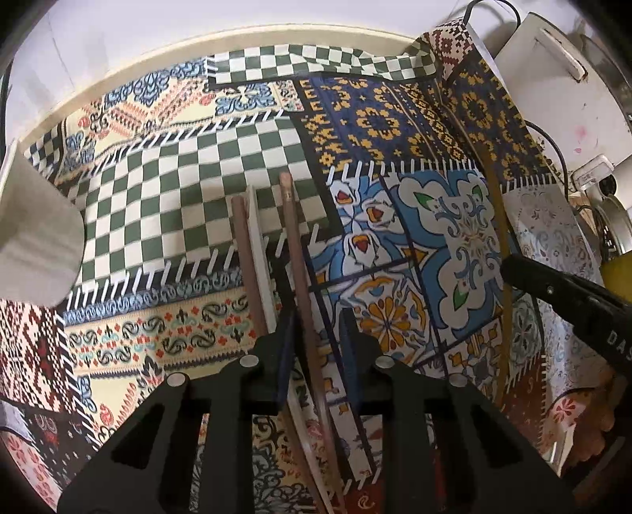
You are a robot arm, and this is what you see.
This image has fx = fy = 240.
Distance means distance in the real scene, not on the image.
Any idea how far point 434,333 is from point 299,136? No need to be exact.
Approximately 166 mm.
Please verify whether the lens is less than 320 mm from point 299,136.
Yes.
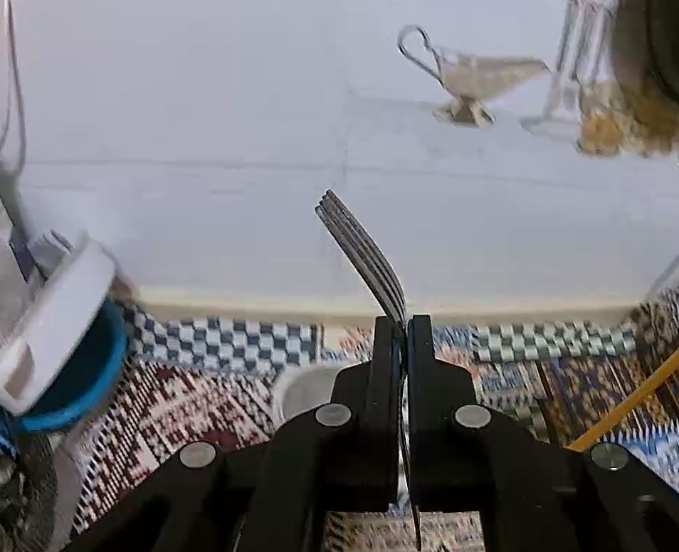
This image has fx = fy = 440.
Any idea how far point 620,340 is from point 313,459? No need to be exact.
Approximately 540 mm.
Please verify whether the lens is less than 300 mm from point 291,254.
No.
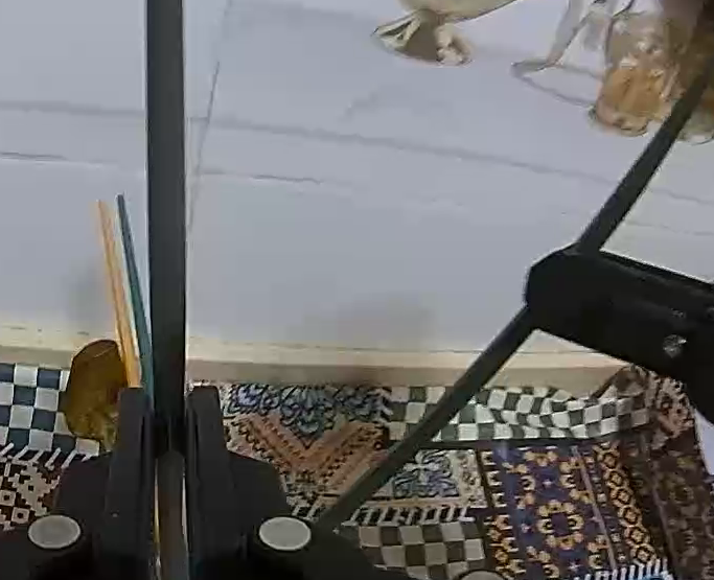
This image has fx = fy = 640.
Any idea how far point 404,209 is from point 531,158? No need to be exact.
Approximately 84 mm.
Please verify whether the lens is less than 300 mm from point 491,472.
No.
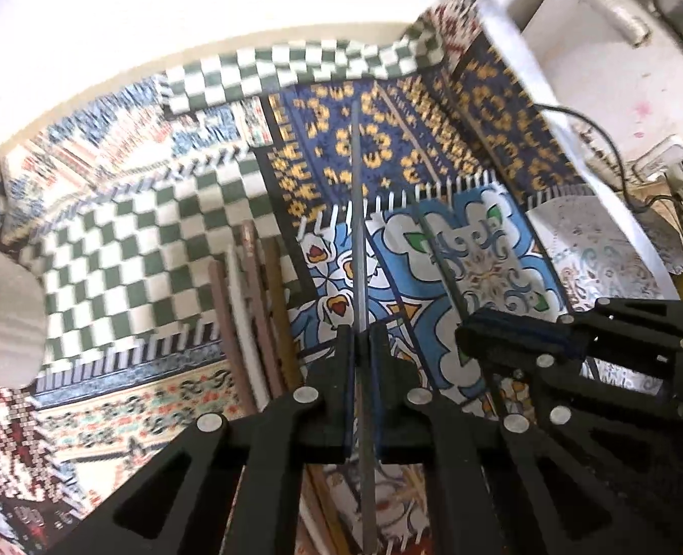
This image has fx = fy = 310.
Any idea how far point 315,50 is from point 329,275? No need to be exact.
Approximately 199 mm.
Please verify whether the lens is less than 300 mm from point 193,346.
Yes.
